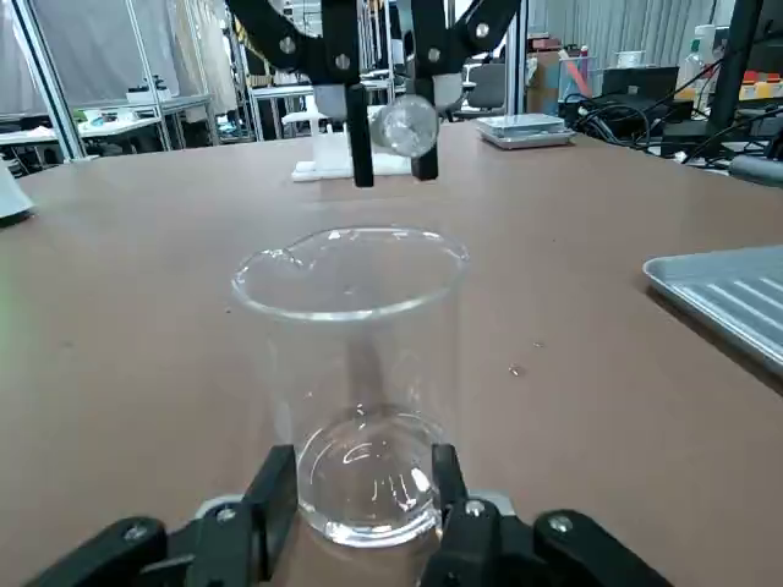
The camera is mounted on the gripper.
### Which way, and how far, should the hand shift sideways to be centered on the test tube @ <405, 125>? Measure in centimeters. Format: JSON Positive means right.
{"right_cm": 1.4}

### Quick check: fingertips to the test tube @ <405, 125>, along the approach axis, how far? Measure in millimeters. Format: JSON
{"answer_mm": 101}

